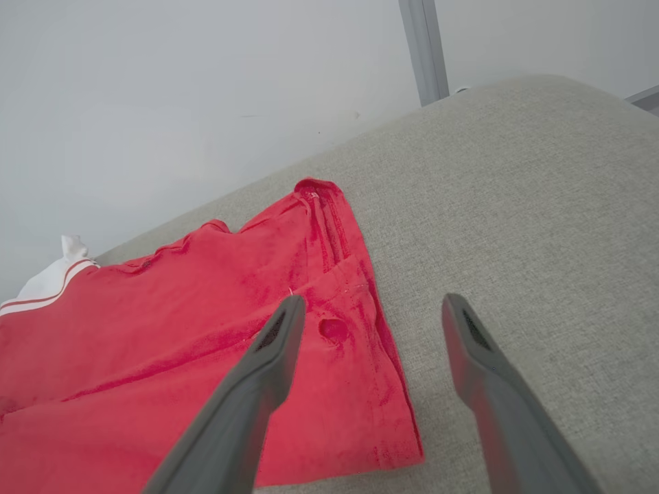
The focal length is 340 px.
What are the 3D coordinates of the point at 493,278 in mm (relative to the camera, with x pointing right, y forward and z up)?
(94, 186, -18)

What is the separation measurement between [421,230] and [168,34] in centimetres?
41.6

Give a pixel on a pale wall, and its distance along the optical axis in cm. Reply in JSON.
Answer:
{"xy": [132, 103], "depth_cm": 47.9}

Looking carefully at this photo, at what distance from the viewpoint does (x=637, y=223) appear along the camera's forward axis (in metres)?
0.174

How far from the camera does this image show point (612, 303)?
0.503 feet

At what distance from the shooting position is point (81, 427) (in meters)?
0.225

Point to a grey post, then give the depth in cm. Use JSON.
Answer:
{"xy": [421, 47], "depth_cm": 47.9}

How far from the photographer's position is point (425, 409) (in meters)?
0.158

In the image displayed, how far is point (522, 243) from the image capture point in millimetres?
194

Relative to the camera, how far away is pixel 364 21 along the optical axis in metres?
0.453

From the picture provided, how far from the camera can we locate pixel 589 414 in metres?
0.131

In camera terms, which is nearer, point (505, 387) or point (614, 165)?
point (505, 387)

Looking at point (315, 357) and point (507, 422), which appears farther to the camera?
point (315, 357)

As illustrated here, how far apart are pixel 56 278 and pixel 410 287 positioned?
37.6 centimetres

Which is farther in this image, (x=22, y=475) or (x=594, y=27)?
(x=594, y=27)

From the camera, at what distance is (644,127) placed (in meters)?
0.220

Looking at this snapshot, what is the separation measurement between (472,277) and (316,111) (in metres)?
0.413

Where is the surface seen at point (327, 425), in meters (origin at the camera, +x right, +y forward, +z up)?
(-0.001, 0.167, -0.088)

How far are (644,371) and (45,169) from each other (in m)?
0.687
